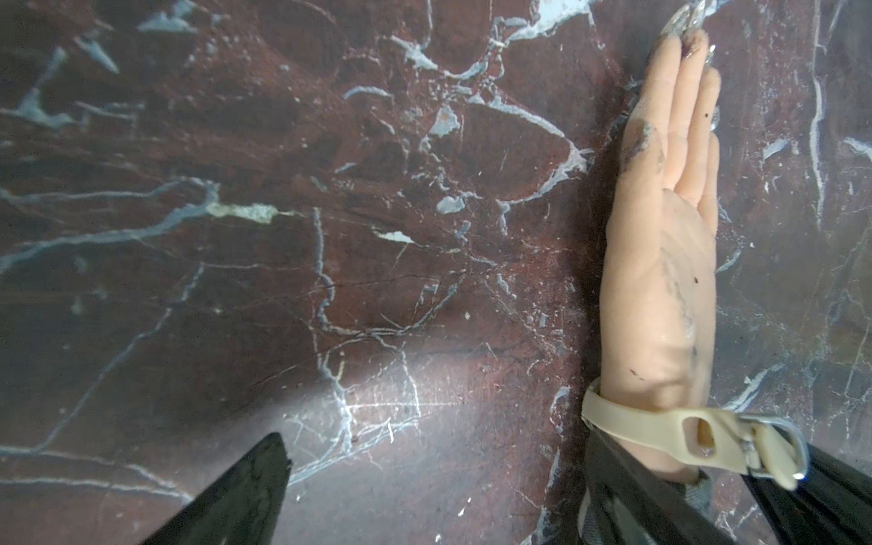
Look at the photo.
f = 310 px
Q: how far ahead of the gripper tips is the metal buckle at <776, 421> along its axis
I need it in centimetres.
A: 1.9 cm along the approach axis.
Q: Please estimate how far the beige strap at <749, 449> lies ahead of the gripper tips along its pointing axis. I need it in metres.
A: 0.014 m or so.
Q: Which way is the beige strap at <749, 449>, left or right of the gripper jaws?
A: I'd say right.
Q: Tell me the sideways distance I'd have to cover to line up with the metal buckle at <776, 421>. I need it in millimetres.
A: 135 mm to the right or so.
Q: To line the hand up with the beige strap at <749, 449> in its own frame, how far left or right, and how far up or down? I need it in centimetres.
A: Move 12.4 cm to the right and 2.4 cm down.
